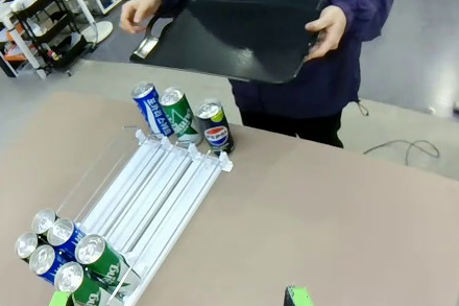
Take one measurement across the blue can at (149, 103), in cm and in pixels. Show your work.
Real size ~ 12.7 cm
Endpoints: (139, 83), (165, 135)
Size in the image = sqrt((165 - 139)**2 + (135 - 83)**2) = 58 px
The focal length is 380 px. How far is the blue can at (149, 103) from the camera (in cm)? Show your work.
Distance = focal length * real size / size in the image = 380 * 12.7 / 58 = 83.2 cm
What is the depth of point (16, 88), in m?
3.132
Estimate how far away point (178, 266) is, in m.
0.647
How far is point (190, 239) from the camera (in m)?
0.673
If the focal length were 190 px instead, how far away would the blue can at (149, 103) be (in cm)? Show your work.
Distance = focal length * real size / size in the image = 190 * 12.7 / 58 = 41.6 cm
